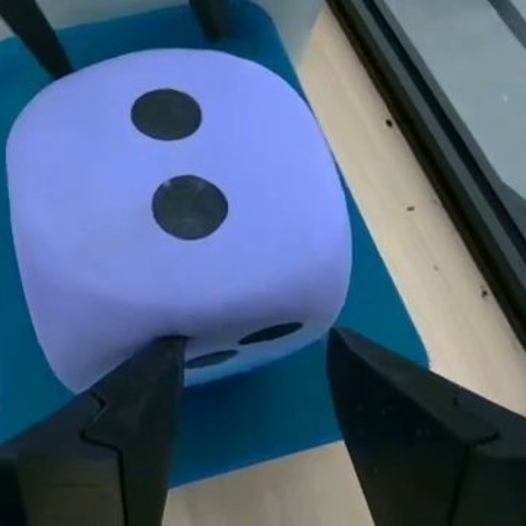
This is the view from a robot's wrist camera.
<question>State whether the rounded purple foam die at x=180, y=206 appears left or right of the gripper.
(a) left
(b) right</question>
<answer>(a) left</answer>
